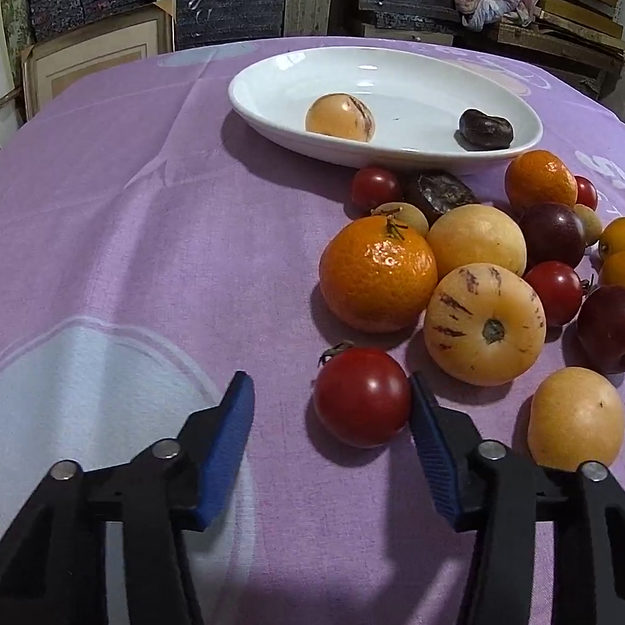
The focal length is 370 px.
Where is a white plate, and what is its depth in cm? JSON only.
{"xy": [416, 99], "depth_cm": 31.8}
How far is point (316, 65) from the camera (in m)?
0.33
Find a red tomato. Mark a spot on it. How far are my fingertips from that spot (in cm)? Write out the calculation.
Where the fingertips would meet: pixel (330, 381), depth ≈ 13.1 cm
Red tomato: pixel (360, 398), depth ≈ 10.3 cm
Forward = object depth − fingertip depth = 10.3 − 13.1 = -2.8 cm
Right of the fingertips ≈ 0.9 cm
Down from the fingertips ≈ -0.2 cm
Distance = √(forward² + right² + down²) = √((-2.8)² + 0.9² + (-0.2)²) = 2.9 cm
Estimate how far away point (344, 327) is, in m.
0.15
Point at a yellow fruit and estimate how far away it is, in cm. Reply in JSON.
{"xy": [465, 235], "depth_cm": 13.8}
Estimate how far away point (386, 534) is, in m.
0.10
